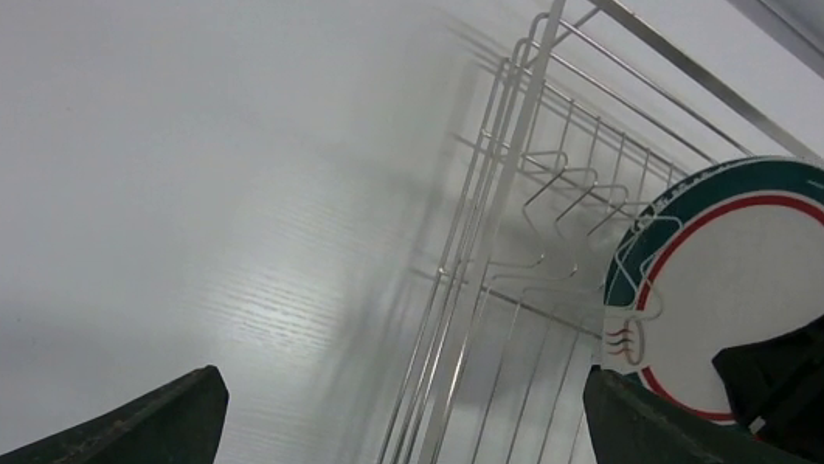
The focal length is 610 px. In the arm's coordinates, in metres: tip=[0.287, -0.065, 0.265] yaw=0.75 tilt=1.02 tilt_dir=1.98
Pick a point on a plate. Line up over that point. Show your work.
Plate: at (753, 245)
Going straight down, the gripper lands at: (217, 359)
Gap right in the image ≈ 0.309 m
Gap up in the image ≈ 0.072 m
Image right, in the arm's axes = (cos(yaw), sin(yaw)) = (cos(0.75), sin(0.75)) = (0.732, 0.682)
Image up, in the arm's axes = (-sin(yaw), cos(yaw)) = (-0.682, 0.732)
Move = gap right * image right + gap up * image up = 0.309 * (0.732, 0.682) + 0.072 * (-0.682, 0.732) = (0.177, 0.263) m
New position = tip + move = (0.287, -0.065) + (0.177, 0.263) = (0.464, 0.198) m
Distance to move = sqrt(0.177^2 + 0.263^2) = 0.317 m
Already lined up (within 0.02 m)? 0.317 >= 0.02, so no
